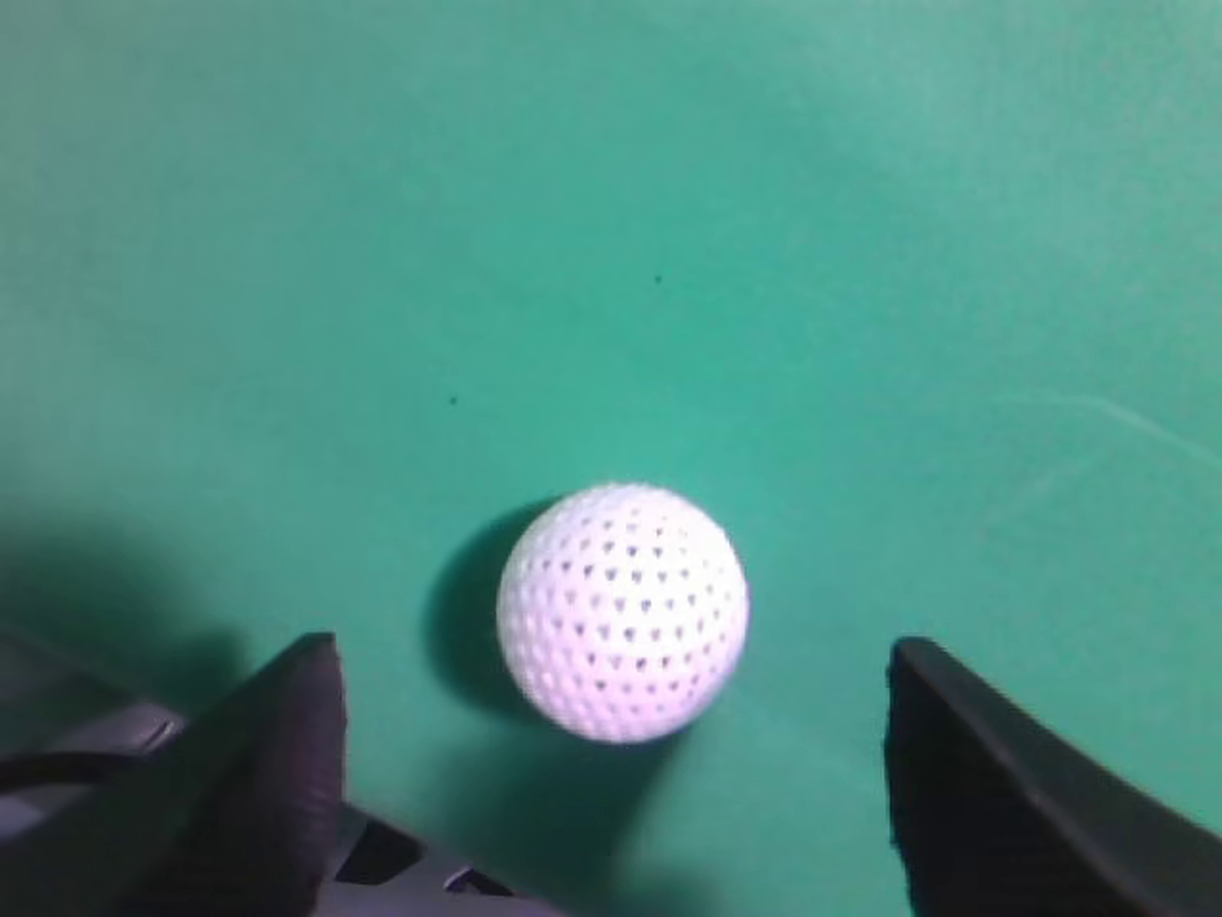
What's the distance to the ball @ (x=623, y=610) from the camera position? Roughly 135 millimeters.
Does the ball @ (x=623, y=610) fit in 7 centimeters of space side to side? Yes.
